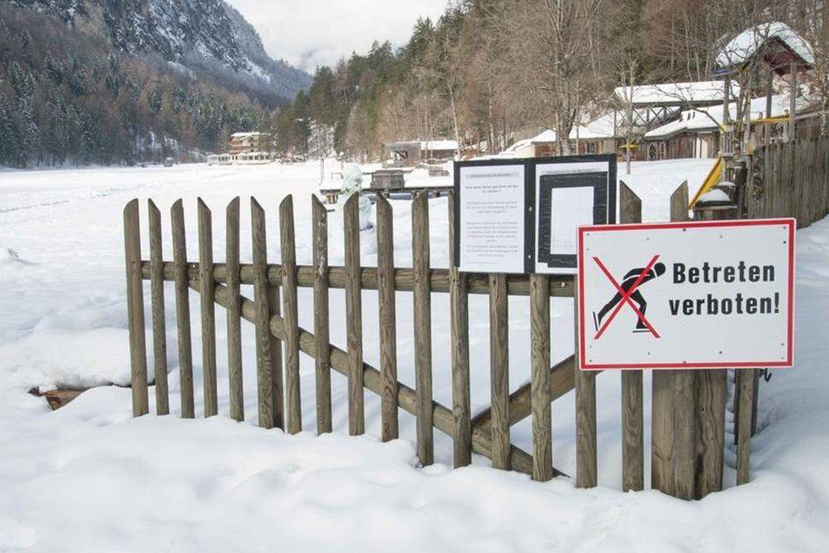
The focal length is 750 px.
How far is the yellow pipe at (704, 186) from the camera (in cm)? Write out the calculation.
Opposite edges: (723, 157), (691, 209)
True span ≈ 29.0 cm
Apparent span = √((723 − 691)² + (209 − 157)²) = 61 px
Distance from the camera = focal length × true span / apparent span = 750 × 29.0 / 61 = 356.6 cm
